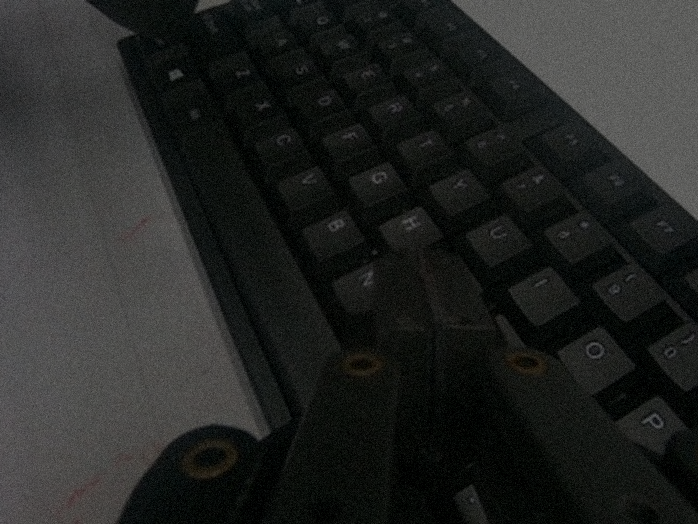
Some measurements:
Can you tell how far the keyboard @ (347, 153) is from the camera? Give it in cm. roughly 14.4 centimetres
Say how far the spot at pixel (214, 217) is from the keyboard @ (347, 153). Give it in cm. roughly 4.4 centimetres
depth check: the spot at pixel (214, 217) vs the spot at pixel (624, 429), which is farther the spot at pixel (214, 217)
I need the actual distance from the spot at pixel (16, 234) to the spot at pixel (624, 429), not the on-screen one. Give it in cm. roughly 18.5 centimetres
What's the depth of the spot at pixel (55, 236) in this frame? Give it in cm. roughly 16.0 centimetres
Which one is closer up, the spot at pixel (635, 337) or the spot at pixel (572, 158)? the spot at pixel (635, 337)
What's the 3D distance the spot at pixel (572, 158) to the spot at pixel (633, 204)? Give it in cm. roughly 2.2 centimetres
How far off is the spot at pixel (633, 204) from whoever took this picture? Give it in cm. roughly 13.0 centimetres
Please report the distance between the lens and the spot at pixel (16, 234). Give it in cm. roughly 16.1 centimetres
